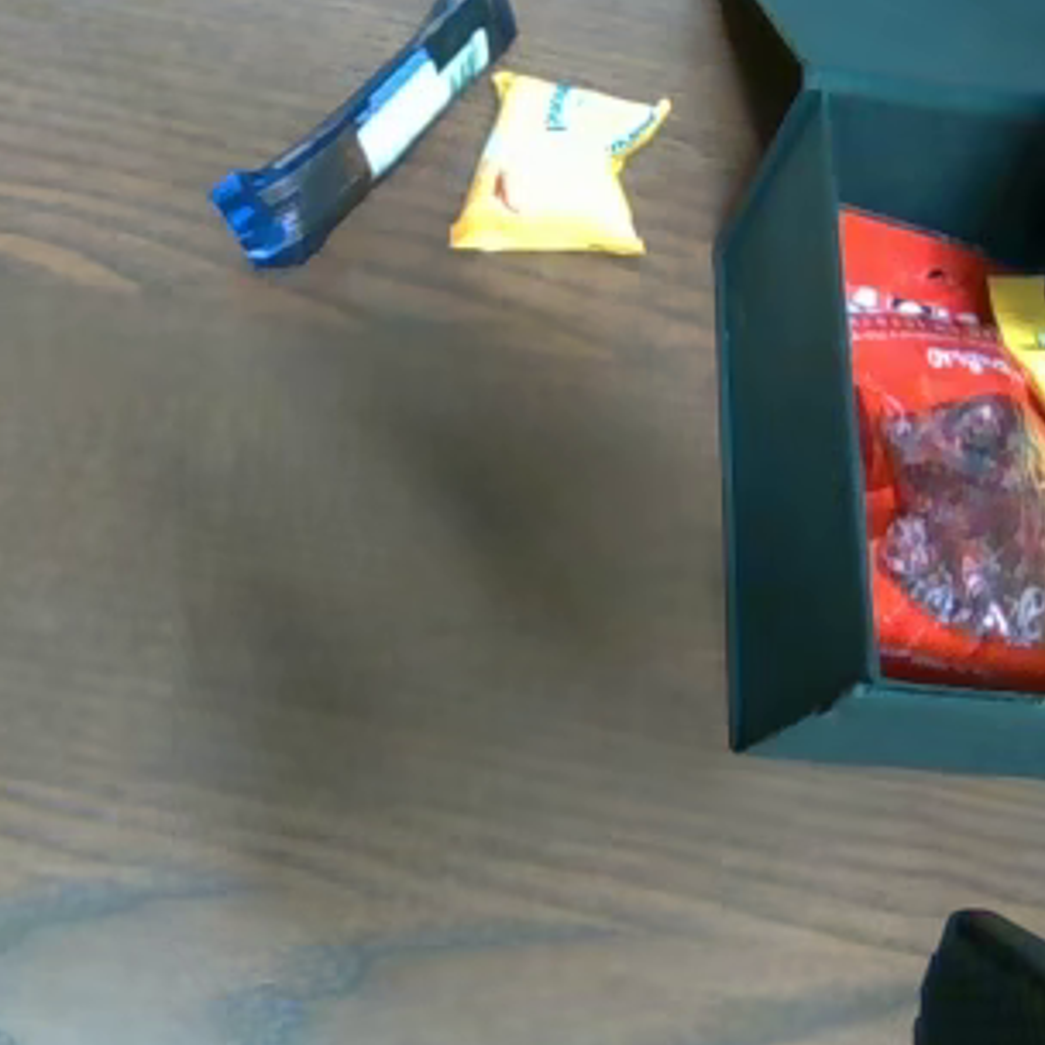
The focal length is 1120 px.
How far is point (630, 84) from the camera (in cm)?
41.5
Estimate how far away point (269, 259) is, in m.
0.364
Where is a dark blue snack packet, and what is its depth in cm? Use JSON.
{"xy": [280, 201], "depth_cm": 35.3}
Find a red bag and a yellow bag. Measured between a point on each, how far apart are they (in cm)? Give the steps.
Red bag: at (977, 541), depth: about 31.5 cm
Yellow bag: at (548, 207), depth: about 36.4 cm
Difference across the image: about 16.0 cm
Depth difference = 36.4 - 31.5 = 4.9 cm
Straight-line distance = sqrt(difference across the image^2 + depth difference^2) = sqrt(16.0^2 + 4.9^2) = 16.7 cm
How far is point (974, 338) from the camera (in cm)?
34.0
